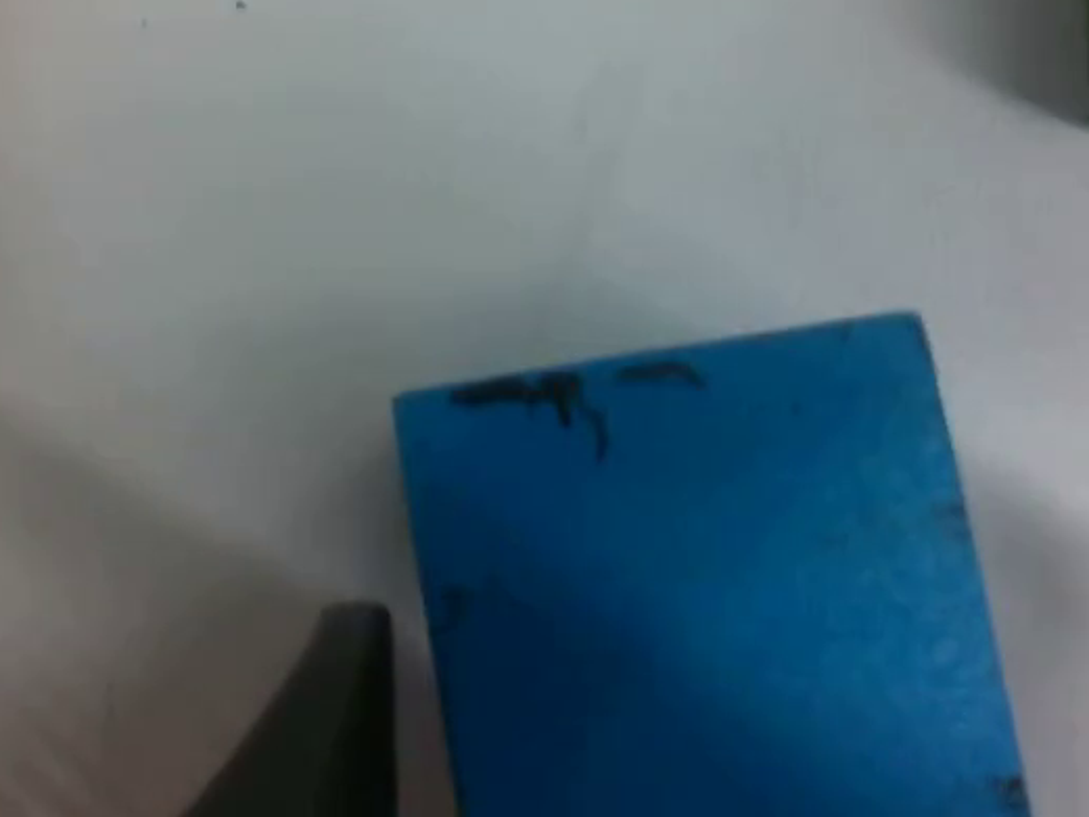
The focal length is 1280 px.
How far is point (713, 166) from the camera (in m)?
0.167
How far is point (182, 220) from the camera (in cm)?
16.9
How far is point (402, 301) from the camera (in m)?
0.166
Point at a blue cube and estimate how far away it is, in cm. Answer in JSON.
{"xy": [705, 565], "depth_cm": 11.2}
